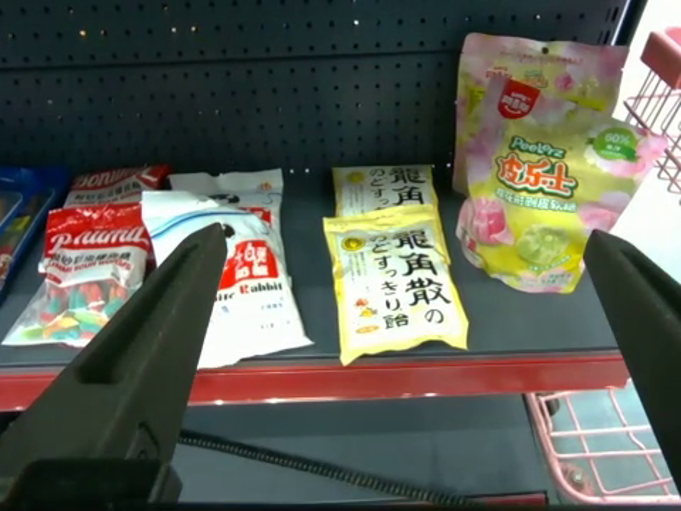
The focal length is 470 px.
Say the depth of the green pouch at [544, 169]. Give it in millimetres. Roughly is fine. 402
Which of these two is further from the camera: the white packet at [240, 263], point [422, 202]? point [422, 202]
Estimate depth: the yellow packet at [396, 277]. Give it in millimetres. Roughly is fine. 464
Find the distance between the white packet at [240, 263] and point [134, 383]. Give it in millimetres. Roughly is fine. 372
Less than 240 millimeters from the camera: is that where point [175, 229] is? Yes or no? No.
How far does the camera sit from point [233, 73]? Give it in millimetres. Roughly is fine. 522
